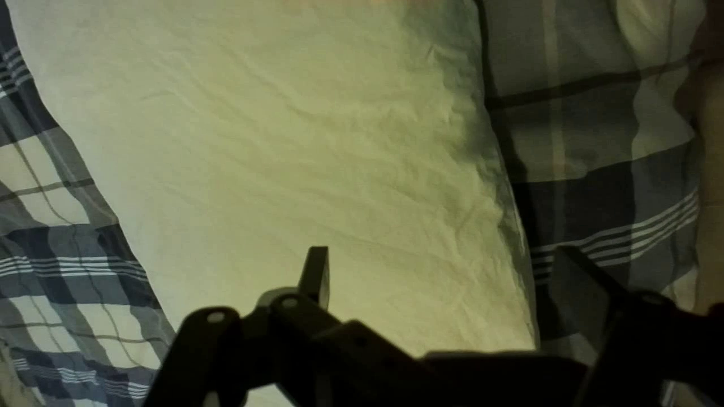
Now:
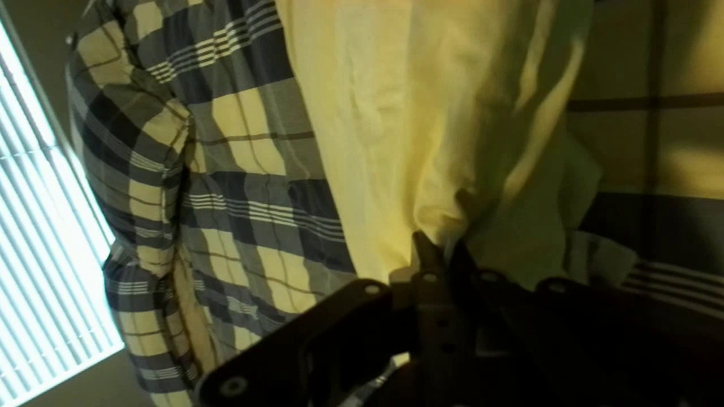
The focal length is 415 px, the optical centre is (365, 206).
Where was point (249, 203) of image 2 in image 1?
[58, 260]
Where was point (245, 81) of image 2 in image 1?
[21, 129]
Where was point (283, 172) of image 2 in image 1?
[86, 220]
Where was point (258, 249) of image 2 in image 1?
[78, 307]
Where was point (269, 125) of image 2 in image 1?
[59, 173]
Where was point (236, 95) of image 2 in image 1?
[16, 145]
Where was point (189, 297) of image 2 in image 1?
[12, 381]
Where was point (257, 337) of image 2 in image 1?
[101, 404]
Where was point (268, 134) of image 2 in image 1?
[61, 183]
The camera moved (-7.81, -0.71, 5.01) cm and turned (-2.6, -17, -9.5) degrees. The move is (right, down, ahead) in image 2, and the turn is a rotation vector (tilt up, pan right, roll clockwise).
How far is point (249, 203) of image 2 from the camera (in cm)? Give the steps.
In image 1: (58, 260)
Lens distortion: small
Without the rotation = (58, 260) rotated by (2.6, 17, 9.5) degrees = (216, 200)
Shift in x = 216 - 249 = -33 px
Pixels from centre = 216 - 365 = -149 px
Depth = (focal length × move right - pixels from centre × move ahead) / shift = (415 × (-7.81) - (-149) × 5.01) / (-33) = (-3241.15 - (-746.49)) / (-33) = -2494.66 / (-33) = 75.6 cm
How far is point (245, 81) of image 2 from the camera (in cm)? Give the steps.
In image 1: (21, 129)
Lens distortion: small
Without the rotation = (21, 129) rotated by (2.6, 17, 9.5) degrees = (204, 85)
Shift in x = 204 - 245 = -41 px
Pixels from centre = 204 - 365 = -161 px
Depth = (focal length × move right - pixels from centre × move ahead) / shift = (415 × (-7.81) - (-161) × 5.01) / (-41) = (-3241.15 - (-806.61)) / (-41) = -2434.54 / (-41) = 59.4 cm
